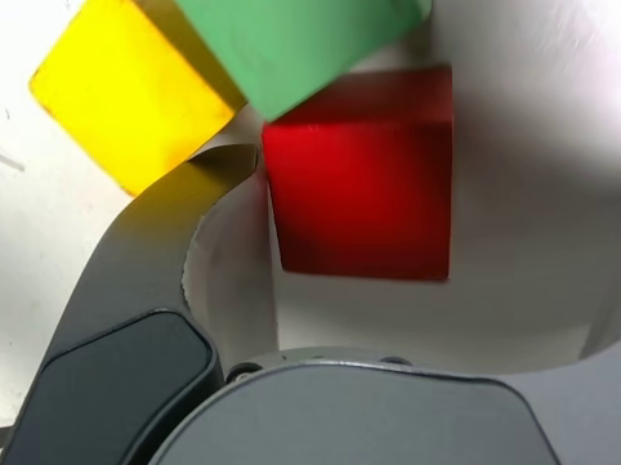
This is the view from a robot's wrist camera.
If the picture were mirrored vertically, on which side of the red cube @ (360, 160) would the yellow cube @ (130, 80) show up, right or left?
left

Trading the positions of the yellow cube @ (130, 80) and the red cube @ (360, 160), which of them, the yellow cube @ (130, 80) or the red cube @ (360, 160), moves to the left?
the red cube

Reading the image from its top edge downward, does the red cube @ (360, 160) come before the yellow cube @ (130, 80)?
no

